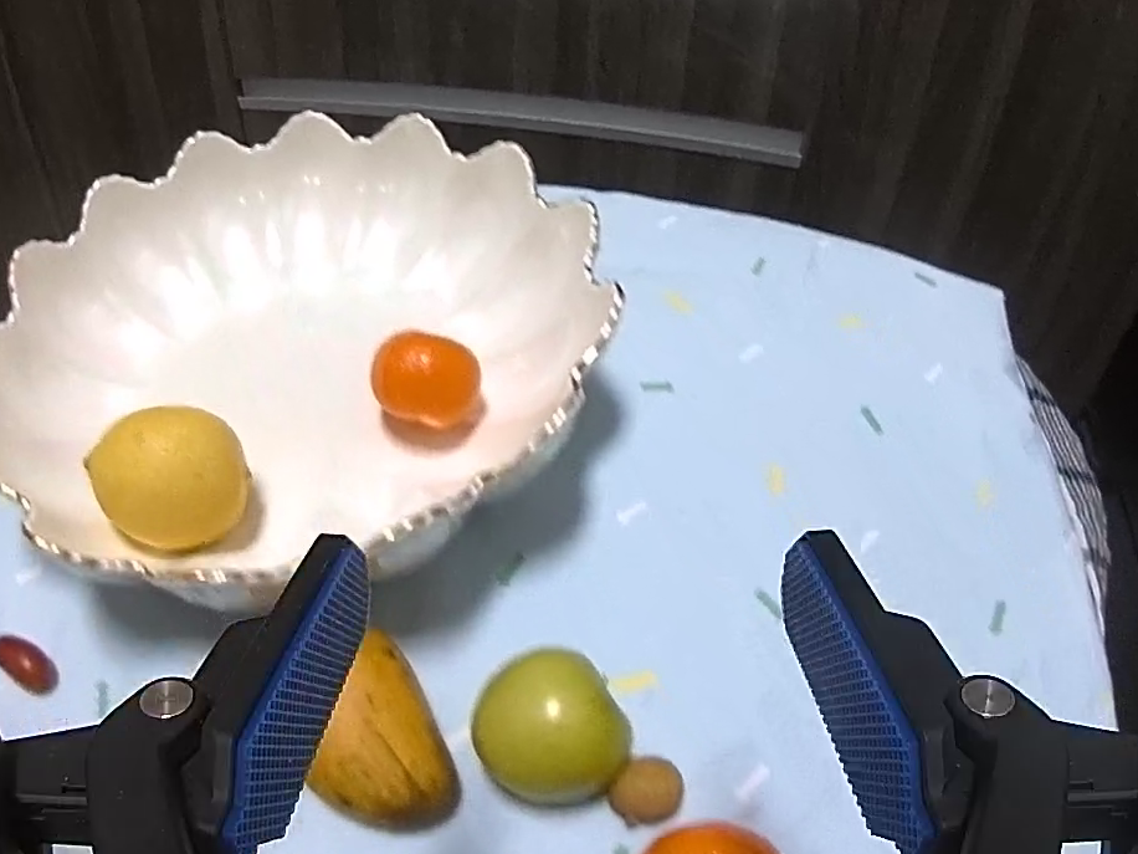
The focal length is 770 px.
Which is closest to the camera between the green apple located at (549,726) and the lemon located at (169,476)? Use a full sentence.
From the camera's viewpoint, the closer of the green apple located at (549,726) and the lemon located at (169,476) is the green apple.

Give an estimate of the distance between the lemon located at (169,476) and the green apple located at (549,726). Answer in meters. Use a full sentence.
A straight line from the lemon located at (169,476) to the green apple located at (549,726) would be 0.153 meters long.

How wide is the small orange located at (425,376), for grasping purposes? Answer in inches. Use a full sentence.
The real-world width of the small orange located at (425,376) is close to 1.8 inches.

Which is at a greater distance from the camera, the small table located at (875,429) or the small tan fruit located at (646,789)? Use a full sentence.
In terms of distance to the camera, between the small table located at (875,429) and the small tan fruit located at (646,789) the larger belongs to the small table.

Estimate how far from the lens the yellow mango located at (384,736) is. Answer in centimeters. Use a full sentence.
The yellow mango located at (384,736) appears at a camera distance of 20.0 centimeters.

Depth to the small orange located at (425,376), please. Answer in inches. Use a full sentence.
Relative to the camera, the small orange located at (425,376) sits at a depth of 11.7 inches.

